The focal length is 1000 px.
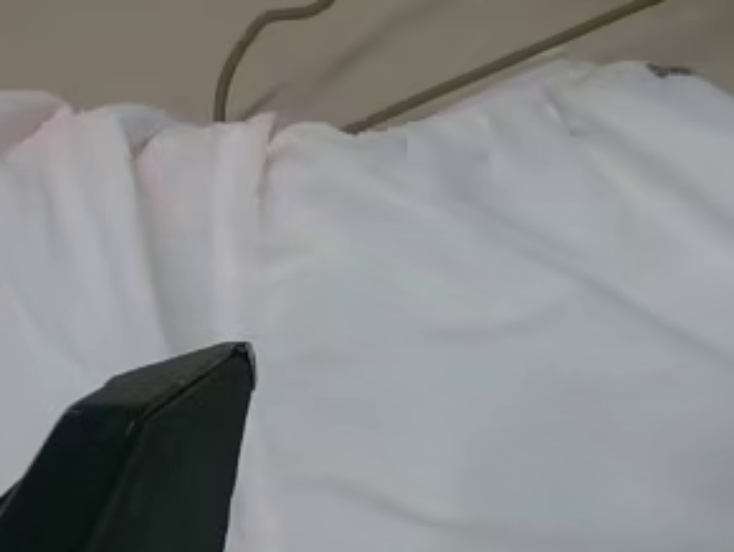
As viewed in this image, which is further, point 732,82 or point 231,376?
point 732,82

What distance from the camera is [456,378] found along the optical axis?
263mm

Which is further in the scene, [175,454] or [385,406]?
[385,406]

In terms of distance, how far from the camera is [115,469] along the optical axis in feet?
0.240

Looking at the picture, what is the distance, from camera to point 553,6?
42.1 centimetres

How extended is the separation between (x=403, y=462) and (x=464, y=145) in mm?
130

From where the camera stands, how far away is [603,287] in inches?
11.24

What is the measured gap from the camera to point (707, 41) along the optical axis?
38.6cm

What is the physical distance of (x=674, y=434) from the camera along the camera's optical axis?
246 millimetres

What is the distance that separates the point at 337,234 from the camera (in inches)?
12.39

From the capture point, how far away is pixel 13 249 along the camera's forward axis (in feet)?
1.007

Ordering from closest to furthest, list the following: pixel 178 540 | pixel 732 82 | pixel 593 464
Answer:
1. pixel 178 540
2. pixel 593 464
3. pixel 732 82

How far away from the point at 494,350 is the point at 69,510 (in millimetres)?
208

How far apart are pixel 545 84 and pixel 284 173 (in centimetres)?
9.7

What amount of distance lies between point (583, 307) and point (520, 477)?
0.203 ft

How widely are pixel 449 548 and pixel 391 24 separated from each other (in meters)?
0.263

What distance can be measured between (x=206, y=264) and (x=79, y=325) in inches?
1.62

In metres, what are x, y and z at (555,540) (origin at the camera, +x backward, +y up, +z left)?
(-0.228, -0.062, -0.044)

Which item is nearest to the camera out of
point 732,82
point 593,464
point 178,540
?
point 178,540

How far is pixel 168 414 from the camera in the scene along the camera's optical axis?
82 mm

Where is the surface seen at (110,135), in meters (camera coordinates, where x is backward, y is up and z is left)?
(-0.337, 0.045, 0.083)

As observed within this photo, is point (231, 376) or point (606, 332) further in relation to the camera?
point (606, 332)

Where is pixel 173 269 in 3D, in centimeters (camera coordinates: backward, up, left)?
(-30.1, 0.1, 5.6)
